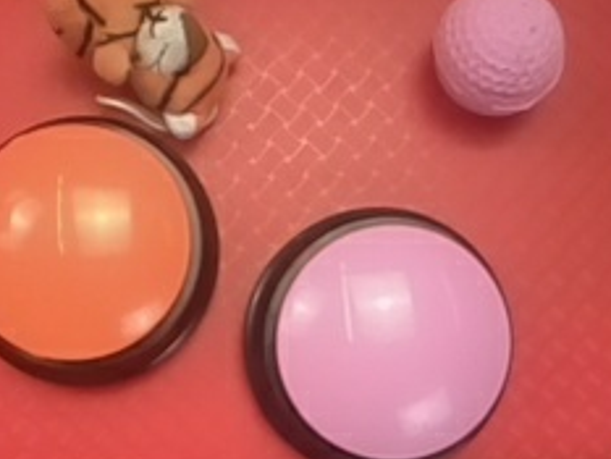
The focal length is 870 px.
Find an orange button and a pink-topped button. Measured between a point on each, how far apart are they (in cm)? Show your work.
Orange button: at (85, 242), depth ≈ 26.1 cm
Pink-topped button: at (386, 339), depth ≈ 26.1 cm
Gap in the image plane ≈ 9.5 cm
Depth gap = 26.1 - 26.1 = 0.0 cm
Total distance = √(gap in the image plane² + depth gap²) = √(9.5² + 0.0²) = 9.5 cm
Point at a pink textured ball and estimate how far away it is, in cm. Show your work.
Position in the image: (499, 51)
Edges: (433, 49), (565, 49)
Span in pixels = 565 - 433 = 132 px
True span ≈ 4.0 cm
Depth = focal length × true span / span in pixels = 870 × 4.0 / 132 = 26.4 cm
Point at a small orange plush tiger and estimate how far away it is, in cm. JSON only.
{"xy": [142, 27], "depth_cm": 26.7}
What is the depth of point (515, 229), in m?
0.296
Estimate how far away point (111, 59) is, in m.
0.266
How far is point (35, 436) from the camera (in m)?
0.289
